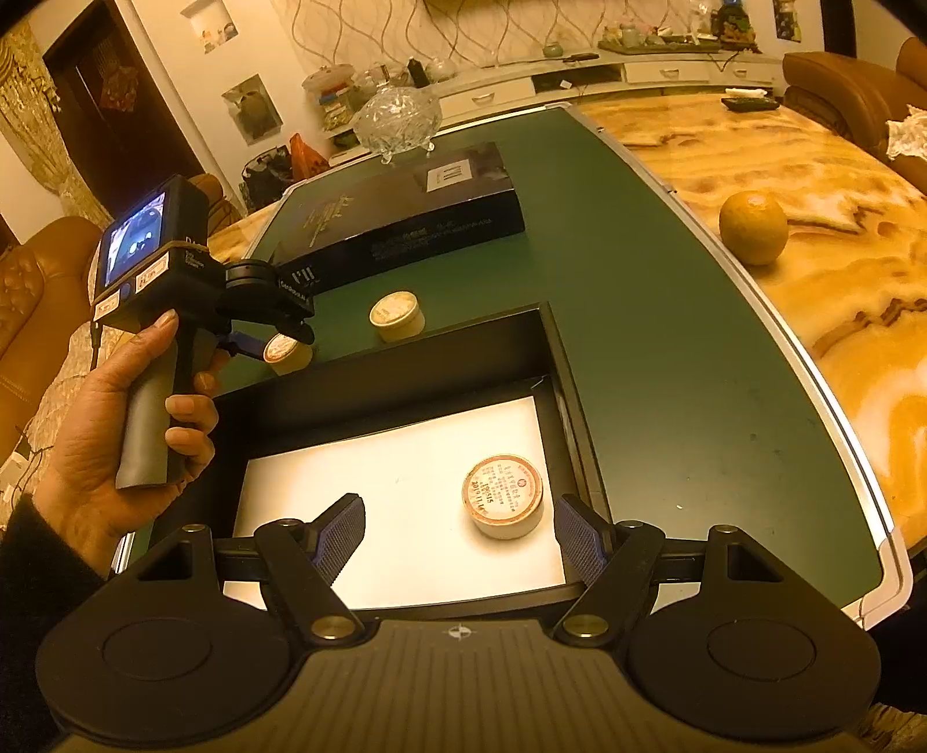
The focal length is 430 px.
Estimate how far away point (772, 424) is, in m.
0.210
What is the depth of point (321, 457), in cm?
29.5
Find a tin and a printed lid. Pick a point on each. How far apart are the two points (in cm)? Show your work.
Tin: pixel (284, 352), depth ≈ 34.5 cm
Printed lid: pixel (502, 494), depth ≈ 21.2 cm
Gap in the image plane ≈ 19.1 cm
Depth gap = 34.5 - 21.2 = 13.3 cm
Straight-line distance = sqrt(gap in the image plane^2 + depth gap^2) = sqrt(19.1^2 + 13.3^2) = 23.3 cm
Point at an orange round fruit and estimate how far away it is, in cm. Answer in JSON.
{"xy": [753, 226], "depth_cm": 27.0}
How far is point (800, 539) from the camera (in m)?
0.166
